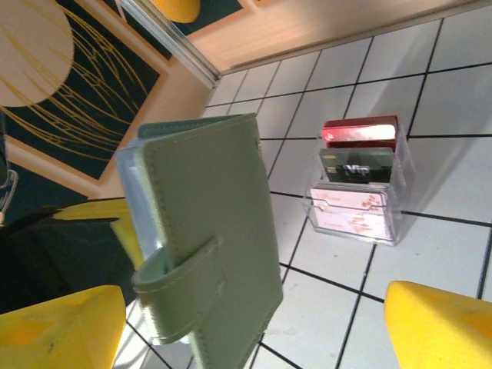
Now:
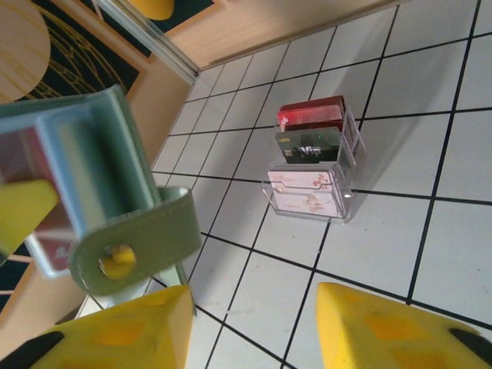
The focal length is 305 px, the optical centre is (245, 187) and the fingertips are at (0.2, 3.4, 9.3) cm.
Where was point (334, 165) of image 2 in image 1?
[386, 187]
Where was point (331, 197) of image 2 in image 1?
[382, 220]
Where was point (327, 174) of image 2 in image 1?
[379, 196]
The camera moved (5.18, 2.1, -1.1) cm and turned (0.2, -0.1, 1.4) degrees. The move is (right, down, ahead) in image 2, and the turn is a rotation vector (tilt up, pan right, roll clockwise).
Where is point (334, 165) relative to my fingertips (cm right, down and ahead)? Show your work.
Same point in image 1: (386, 187)
Lens distortion: small
Without the rotation = (386, 187) rotated by (-0.2, 0.1, -1.4) degrees = (387, 185)
Shift in x = 387 - 334 = 53 px
Pixels from centre = 387 - 245 = 142 px
Depth = (focal length × move right - pixels from centre × move ahead) / shift = (305 × 5.18 - 142 × (-1.1)) / 53 = (1579.9 - (-156.2)) / 53 = 1736.1 / 53 = 32.8 cm
Right of the camera = (x - centre x) × depth / focal length = (334 - 245) × 32.8 / 305 = 9.6 cm
Down from the camera = (y - centre y) × depth / focal length = (165 - 187) × 32.8 / 305 = -2.4 cm
Offset = (right, down, depth) - fingertips = (9.6, -2.4, 32.8) - (0.2, 3.4, 9.3) = (9.4, -5.8, 23.5) cm
Between the fingers? no
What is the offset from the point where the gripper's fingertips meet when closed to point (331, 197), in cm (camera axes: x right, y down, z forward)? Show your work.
Same point in image 1: (382, 220)
Lens distortion: small
Without the rotation = (382, 220) rotated by (-0.2, 0.1, -1.4) degrees = (383, 218)
Shift in x = 383 - 331 = 52 px
Pixels from centre = 383 - 245 = 138 px
Depth = (focal length × move right - pixels from centre × move ahead) / shift = (305 × 5.18 - 138 × (-1.1)) / 52 = (1579.9 - (-151.8)) / 52 = 1731.7 / 52 = 33.3 cm
Right of the camera = (x - centre x) × depth / focal length = (331 - 245) × 33.3 / 305 = 9.4 cm
Down from the camera = (y - centre y) × depth / focal length = (197 - 187) × 33.3 / 305 = 1.1 cm
Offset = (right, down, depth) - fingertips = (9.4, 1.1, 33.3) - (0.2, 3.4, 9.3) = (9.2, -2.3, 24.0) cm
Between the fingers? no
